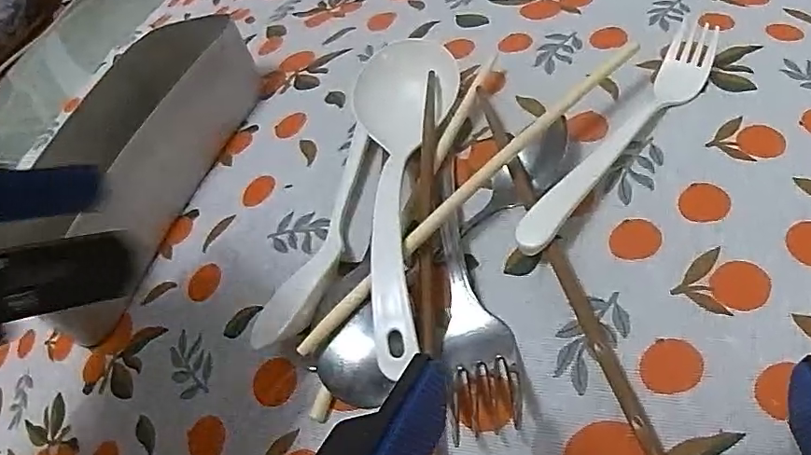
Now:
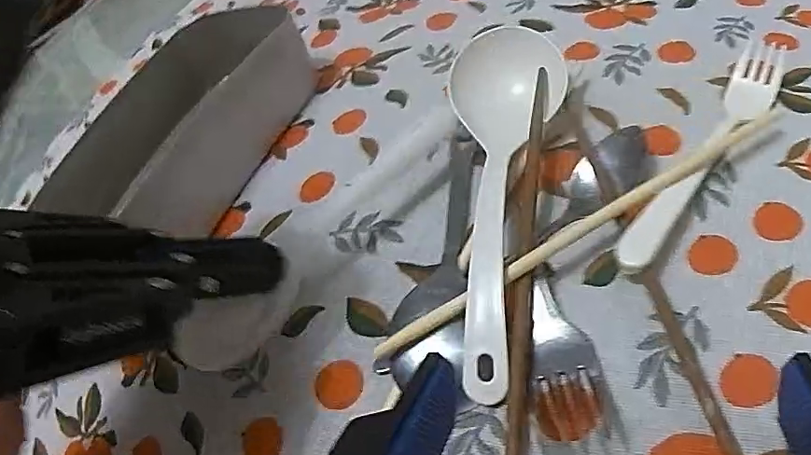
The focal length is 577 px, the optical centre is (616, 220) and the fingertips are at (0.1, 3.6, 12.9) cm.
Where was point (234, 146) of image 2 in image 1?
[182, 155]
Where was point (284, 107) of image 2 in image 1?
[229, 114]
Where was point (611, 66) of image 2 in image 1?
[543, 56]
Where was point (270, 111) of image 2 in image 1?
[215, 118]
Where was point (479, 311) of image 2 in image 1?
[386, 302]
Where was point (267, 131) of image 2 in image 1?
[213, 139]
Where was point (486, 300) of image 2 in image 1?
[393, 291]
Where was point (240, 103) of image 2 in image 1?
[186, 112]
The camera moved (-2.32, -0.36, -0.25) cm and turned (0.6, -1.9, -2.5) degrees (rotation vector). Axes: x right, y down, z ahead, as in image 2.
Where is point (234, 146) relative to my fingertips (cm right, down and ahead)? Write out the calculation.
Same point in image 1: (182, 155)
Lens distortion: too large to triangulate
Depth by eye: about 25.4 cm
Right of the camera: about -20.2 cm
Down from the camera: about -3.9 cm
From the fingertips = (right, down, depth) - fingertips = (-20.2, -3.9, 25.4) - (0.1, 3.6, 12.9) = (-20.3, -7.5, 12.5) cm
Is that point where the fingertips would close? no
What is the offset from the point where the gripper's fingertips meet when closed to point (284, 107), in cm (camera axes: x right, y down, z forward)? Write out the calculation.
Same point in image 1: (229, 114)
Lens distortion: too large to triangulate
Depth by eye: about 28.8 cm
Right of the camera: about -19.2 cm
Down from the camera: about -6.5 cm
From the fingertips = (right, down, depth) - fingertips = (-19.2, -6.5, 28.8) - (0.1, 3.6, 12.9) = (-19.3, -10.1, 15.9) cm
Is that point where the fingertips would close? no
